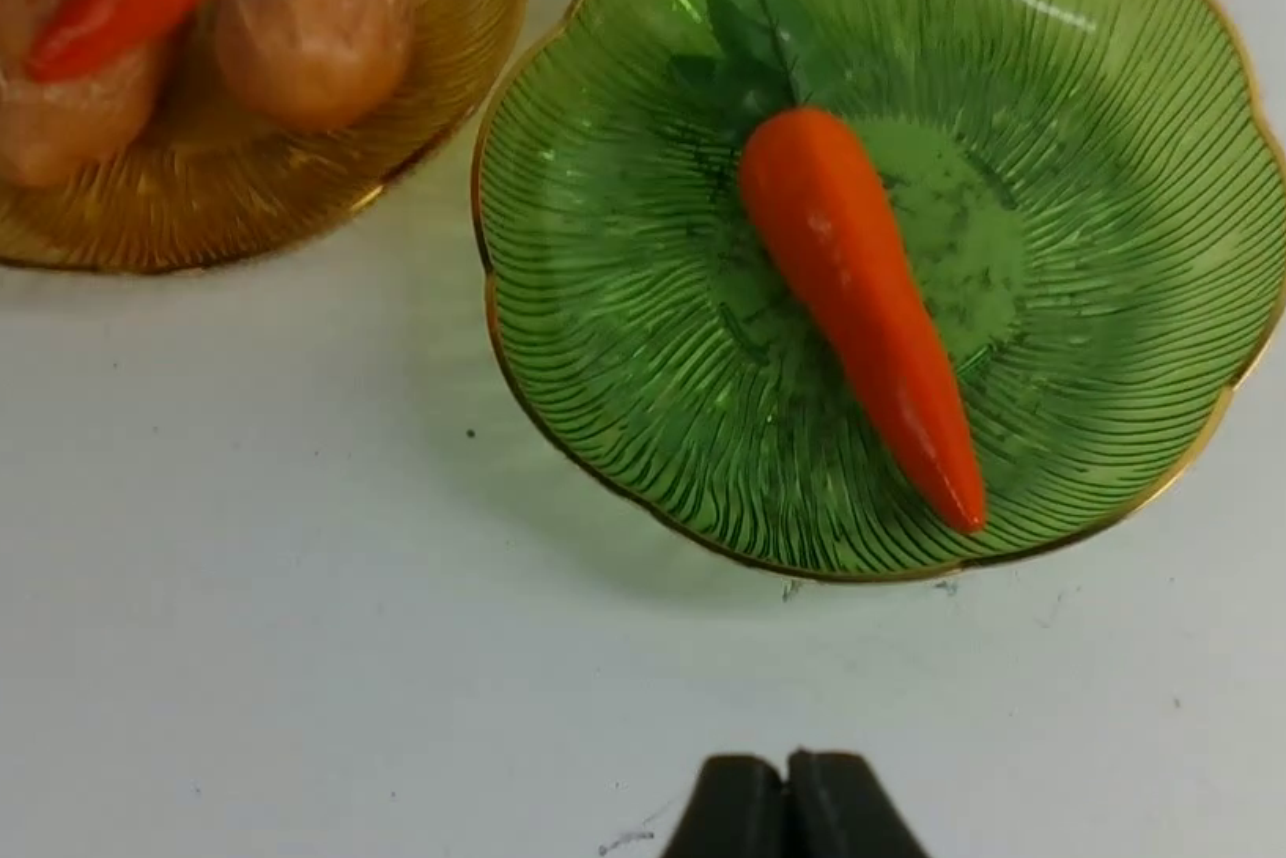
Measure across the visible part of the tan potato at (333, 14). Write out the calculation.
Real size ≈ 5.5 cm
Endpoints: (218, 14), (411, 14)
Size in the image = 411 − 218 = 193 px
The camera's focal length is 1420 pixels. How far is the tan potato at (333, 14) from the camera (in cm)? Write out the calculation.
Depth = focal length × real size ÷ size in the image = 1420 × 5.5 ÷ 193 = 40.5 cm
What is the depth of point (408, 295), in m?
0.443
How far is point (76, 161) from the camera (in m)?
0.423
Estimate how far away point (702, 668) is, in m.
0.413
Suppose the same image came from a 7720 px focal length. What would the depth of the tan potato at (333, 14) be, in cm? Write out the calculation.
Depth = focal length × real size ÷ size in the image = 7720 × 5.5 ÷ 193 = 220.0 cm
